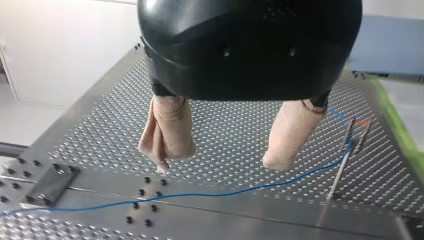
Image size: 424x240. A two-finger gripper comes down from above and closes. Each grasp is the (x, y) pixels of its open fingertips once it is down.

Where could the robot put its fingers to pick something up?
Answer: [[332, 128], [380, 143]]

